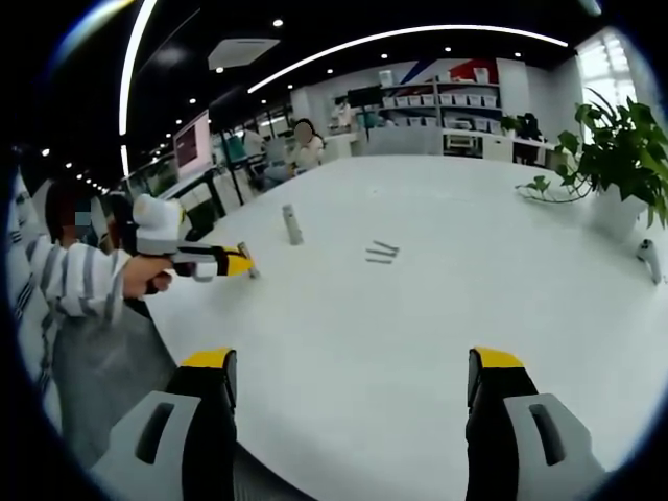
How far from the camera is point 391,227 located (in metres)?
0.41

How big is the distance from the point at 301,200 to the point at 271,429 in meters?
0.60

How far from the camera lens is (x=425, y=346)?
0.20m

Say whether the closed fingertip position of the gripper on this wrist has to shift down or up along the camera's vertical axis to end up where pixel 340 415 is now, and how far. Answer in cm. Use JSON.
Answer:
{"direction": "down", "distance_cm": 7.6}

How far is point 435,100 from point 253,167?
403.6 centimetres

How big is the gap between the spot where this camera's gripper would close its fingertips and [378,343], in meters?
0.10

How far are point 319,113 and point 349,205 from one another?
577.5 cm

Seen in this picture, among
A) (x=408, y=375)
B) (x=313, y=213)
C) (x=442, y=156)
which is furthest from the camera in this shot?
(x=442, y=156)

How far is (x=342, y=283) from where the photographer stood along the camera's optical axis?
30.0 cm

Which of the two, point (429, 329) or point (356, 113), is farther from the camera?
point (356, 113)

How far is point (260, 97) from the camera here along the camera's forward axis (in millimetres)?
4751

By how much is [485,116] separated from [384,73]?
2.53 meters

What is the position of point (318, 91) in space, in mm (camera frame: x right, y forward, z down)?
(-724, 4807, -4457)

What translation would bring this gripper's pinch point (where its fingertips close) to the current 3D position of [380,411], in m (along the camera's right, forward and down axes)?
(0.025, 0.025, 0.070)

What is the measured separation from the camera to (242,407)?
0.532ft

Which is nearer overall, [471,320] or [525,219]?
[471,320]

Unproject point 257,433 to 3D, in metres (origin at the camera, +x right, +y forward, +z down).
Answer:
(-0.080, 0.139, 0.162)

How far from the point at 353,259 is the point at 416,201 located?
0.25m

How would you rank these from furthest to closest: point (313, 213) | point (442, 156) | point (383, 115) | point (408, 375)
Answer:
1. point (383, 115)
2. point (442, 156)
3. point (313, 213)
4. point (408, 375)

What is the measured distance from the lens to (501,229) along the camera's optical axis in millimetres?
337

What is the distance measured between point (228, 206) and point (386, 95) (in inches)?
179.56

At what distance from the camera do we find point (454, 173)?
2.150ft

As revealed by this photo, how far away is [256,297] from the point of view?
303 mm

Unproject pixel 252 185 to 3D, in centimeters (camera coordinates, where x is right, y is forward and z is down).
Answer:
(-117.3, 251.4, -87.4)

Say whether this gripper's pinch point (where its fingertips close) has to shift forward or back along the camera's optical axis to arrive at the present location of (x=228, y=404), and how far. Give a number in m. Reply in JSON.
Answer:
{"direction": "back", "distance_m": 0.059}

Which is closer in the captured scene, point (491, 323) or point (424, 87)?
point (491, 323)

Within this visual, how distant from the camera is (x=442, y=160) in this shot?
0.85m
